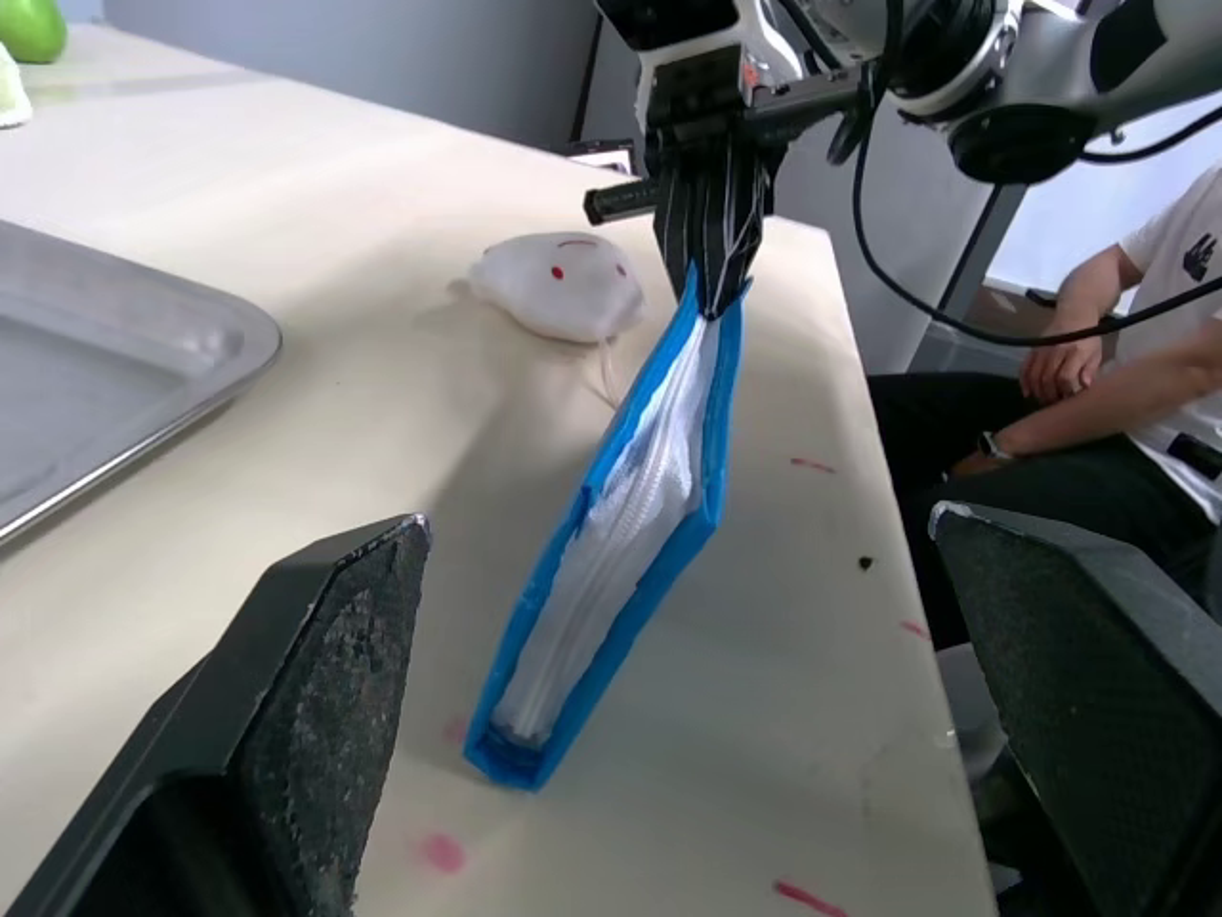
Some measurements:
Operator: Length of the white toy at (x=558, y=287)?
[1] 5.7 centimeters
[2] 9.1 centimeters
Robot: 2
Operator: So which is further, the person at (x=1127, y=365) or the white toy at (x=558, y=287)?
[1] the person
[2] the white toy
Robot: 1
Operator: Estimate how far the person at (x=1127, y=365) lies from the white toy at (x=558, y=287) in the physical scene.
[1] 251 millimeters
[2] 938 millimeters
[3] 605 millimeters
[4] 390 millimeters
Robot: 2
